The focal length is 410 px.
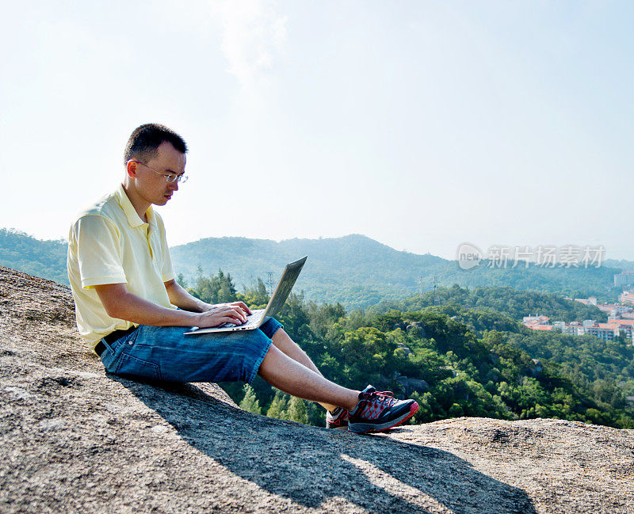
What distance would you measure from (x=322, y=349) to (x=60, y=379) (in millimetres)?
40014

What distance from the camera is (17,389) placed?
6.33ft

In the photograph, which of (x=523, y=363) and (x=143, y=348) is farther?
(x=523, y=363)

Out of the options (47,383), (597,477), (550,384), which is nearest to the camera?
(47,383)

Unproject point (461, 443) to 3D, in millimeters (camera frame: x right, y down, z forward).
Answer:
(989, 1273, 2791)

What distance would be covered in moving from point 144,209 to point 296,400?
69.0 ft

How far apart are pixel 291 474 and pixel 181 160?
1.83 meters

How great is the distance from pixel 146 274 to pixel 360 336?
132 ft

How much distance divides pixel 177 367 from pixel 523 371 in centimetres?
4854

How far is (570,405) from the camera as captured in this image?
1451 inches

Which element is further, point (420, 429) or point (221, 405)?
point (420, 429)

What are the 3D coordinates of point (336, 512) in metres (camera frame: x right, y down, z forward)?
(0.07, 0.96, 1.54)

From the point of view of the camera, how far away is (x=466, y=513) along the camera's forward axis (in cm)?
176

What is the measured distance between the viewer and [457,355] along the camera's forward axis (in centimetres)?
4675

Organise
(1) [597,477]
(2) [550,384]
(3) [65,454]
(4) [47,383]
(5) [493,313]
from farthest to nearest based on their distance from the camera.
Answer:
(5) [493,313] → (2) [550,384] → (1) [597,477] → (4) [47,383] → (3) [65,454]

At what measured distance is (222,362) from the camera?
2.15 meters

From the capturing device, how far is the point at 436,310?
2832 inches

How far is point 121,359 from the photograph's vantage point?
238 centimetres

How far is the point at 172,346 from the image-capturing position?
7.23 feet

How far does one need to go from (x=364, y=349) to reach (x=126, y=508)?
40018 mm

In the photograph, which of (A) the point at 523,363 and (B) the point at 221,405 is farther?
(A) the point at 523,363

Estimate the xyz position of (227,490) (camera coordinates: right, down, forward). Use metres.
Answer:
(-0.34, 0.89, 1.56)

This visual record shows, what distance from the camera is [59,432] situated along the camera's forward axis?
1714 mm
